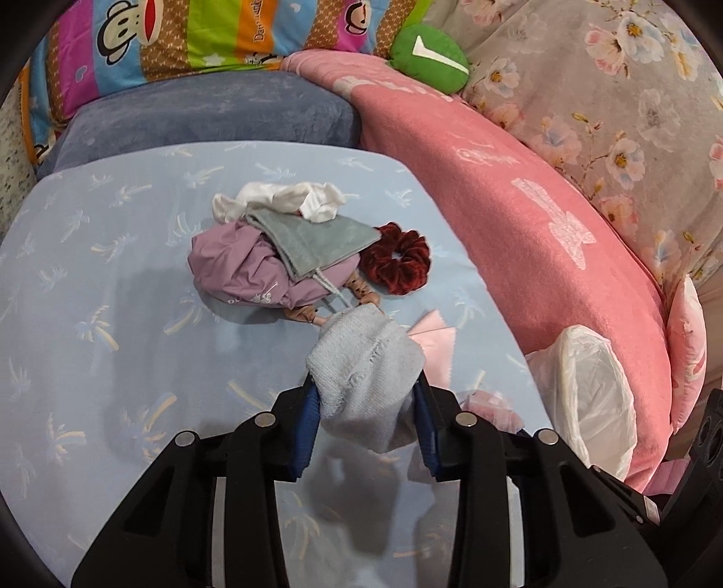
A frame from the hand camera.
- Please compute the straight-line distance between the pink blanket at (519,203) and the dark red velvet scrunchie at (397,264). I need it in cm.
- Around 30.9 centimeters, point to point.
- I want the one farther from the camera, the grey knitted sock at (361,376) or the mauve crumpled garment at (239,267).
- The mauve crumpled garment sits farther back.
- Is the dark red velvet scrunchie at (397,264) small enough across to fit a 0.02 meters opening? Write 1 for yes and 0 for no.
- 0
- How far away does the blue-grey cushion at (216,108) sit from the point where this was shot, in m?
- 0.389 meters.
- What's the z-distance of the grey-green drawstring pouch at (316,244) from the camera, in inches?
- The grey-green drawstring pouch at (316,244) sits about 8.1 inches away.
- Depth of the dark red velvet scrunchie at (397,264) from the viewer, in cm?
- I'd estimate 23.7 centimeters.
